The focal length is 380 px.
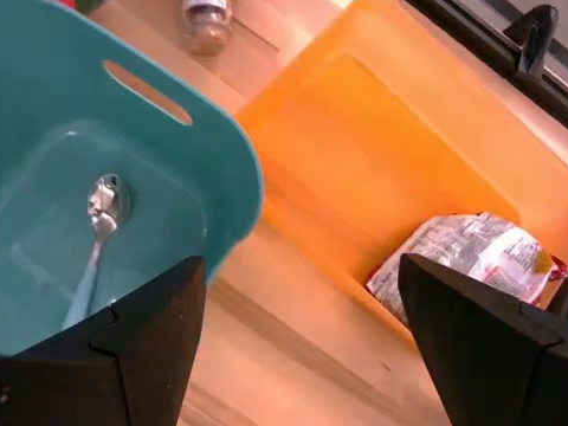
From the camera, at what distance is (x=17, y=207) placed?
0.28 meters

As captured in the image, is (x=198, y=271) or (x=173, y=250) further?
(x=173, y=250)

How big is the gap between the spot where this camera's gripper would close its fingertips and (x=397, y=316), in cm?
19.0

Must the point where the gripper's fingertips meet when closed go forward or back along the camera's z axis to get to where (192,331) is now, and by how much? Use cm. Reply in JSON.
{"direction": "back", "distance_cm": 1.8}

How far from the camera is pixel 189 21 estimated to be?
0.983ft

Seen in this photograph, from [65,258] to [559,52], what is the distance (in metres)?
0.48

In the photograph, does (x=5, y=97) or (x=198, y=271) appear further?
(x=5, y=97)

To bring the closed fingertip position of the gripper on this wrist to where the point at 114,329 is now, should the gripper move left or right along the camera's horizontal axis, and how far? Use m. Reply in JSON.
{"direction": "left", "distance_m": 0.037}

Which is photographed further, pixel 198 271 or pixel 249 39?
pixel 249 39

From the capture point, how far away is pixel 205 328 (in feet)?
0.96

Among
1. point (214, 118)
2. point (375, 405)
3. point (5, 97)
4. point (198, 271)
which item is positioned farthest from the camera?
point (375, 405)

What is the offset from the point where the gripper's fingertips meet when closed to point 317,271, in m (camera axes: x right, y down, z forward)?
(0.019, 0.030, 0.208)

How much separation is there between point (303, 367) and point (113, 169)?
0.699ft

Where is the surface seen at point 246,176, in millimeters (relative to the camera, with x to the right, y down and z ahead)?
(-20, -20, 210)

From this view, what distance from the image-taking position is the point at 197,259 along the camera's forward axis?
0.10m

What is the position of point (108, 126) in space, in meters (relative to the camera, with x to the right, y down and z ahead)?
(-0.133, -0.066, 0.288)

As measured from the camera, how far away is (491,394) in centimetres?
7.1

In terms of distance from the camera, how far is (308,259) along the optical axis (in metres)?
0.32

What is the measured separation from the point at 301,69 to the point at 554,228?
26.3 centimetres

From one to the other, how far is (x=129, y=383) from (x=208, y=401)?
254 mm

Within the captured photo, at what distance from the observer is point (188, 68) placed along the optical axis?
0.32 meters

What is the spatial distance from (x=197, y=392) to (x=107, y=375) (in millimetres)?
259

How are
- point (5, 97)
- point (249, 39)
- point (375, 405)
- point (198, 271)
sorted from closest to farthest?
point (198, 271)
point (5, 97)
point (375, 405)
point (249, 39)

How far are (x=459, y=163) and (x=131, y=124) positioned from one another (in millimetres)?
285

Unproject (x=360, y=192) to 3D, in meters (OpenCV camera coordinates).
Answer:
(0.066, -0.018, 0.335)

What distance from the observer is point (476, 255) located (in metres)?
0.28

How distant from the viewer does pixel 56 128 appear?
0.28 metres
